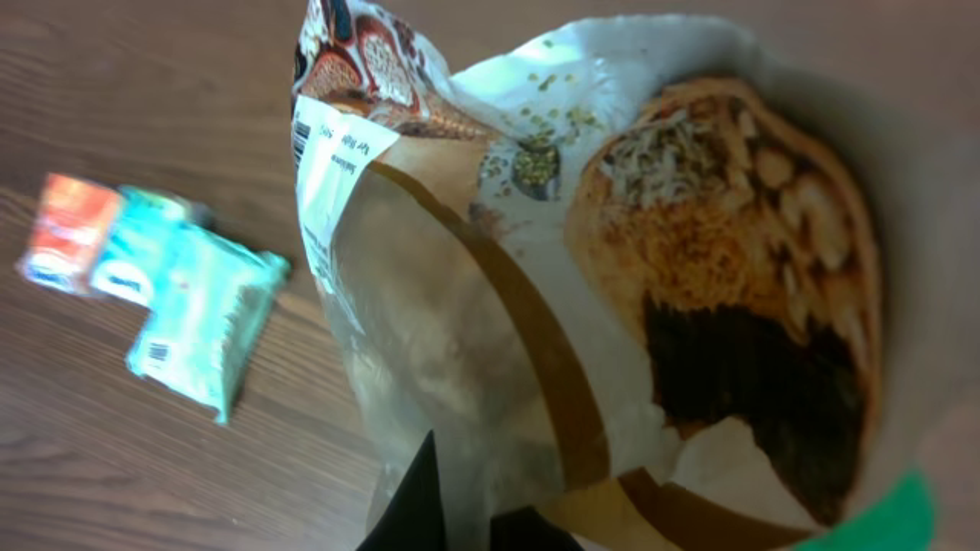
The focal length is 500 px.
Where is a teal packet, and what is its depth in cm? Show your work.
Position in the image: (212, 303)
Opposite edges: (154, 301), (254, 342)
Apparent size = √((254 − 154)² + (342 − 301)²) = 108 px
True size ≈ 6.6 cm
Depth = focal length × true size ÷ apparent size = 500 × 6.6 ÷ 108 = 30.6 cm
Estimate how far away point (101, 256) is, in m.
0.322
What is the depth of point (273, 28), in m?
0.344
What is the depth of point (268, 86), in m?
0.343
